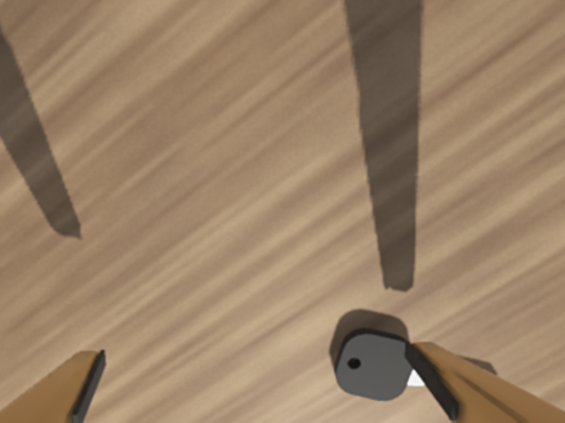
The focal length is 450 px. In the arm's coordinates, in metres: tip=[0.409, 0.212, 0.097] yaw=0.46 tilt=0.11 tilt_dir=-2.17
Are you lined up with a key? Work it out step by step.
Key: pixel (374, 365)
Spot straight below the gripper: (255, 328)
Error right in the image ≈ 0.035 m
Error up in the image ≈ -0.010 m
Image right, in the arm's axes = (cos(yaw), sin(yaw)) = (cos(0.46), sin(0.46)) = (0.896, 0.444)
Image up, in the arm's axes = (-sin(yaw), cos(yaw)) = (-0.444, 0.896)
Move = error right × image right + error up × image up = 0.035 × (0.896, 0.444) + (-0.010) × (-0.444, 0.896) = (0.036, 0.007) m
Goal = tip + move = (0.409, 0.212) + (0.036, 0.007) = (0.445, 0.219) m
Distance to move = √(0.036² + 0.007²) = 0.037 m
Lined up (within 0.02 m)? 0.037 ≥ 0.02, so no
